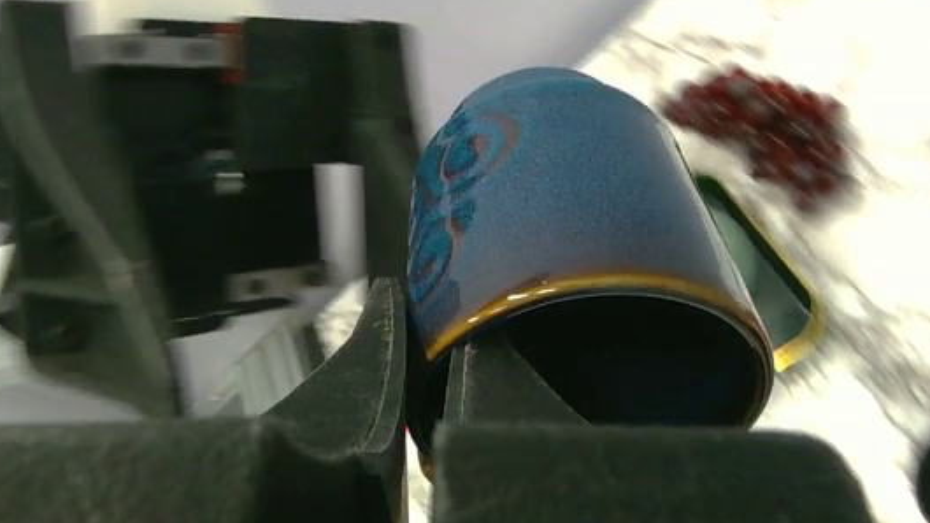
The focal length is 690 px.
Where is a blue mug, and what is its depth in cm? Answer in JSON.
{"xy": [564, 234], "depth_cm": 11.0}
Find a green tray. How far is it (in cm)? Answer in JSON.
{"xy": [786, 304], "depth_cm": 49.9}
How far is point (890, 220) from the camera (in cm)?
48.7
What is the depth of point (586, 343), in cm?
15.4
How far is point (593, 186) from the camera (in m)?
0.118
